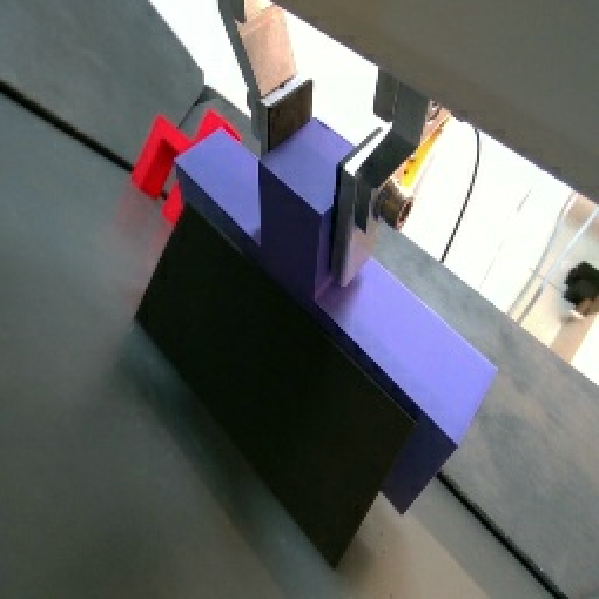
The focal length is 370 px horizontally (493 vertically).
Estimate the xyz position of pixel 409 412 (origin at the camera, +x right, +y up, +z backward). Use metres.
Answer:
(0.039, -0.030, -0.130)

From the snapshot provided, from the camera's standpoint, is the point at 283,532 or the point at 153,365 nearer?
the point at 283,532

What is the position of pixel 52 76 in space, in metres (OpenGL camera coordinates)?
(-0.247, 0.168, -0.360)

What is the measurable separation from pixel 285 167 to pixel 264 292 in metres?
0.039

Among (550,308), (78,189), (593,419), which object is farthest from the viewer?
(550,308)

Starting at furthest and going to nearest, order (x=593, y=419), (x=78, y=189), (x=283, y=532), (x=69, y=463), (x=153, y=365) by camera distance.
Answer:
(x=593, y=419) → (x=78, y=189) → (x=153, y=365) → (x=283, y=532) → (x=69, y=463)

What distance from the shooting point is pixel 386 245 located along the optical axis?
1.552ft

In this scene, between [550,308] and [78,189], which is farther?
[550,308]

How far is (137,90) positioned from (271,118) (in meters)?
0.430

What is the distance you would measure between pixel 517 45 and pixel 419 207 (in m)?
1.636

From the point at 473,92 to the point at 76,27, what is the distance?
46.7cm

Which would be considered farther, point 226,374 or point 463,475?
point 463,475

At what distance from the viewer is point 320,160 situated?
0.132m

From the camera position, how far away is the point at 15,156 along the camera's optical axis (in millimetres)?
225

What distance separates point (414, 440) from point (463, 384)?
23 millimetres

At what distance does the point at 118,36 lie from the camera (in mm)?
447

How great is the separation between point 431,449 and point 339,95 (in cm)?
56.4

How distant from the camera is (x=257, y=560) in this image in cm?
10.6

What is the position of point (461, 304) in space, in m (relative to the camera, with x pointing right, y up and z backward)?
(0.192, -0.004, -0.438)

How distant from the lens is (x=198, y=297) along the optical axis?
159mm

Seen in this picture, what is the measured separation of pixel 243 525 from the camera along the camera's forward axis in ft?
0.373

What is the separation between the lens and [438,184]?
1.593m

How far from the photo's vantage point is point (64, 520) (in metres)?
0.076
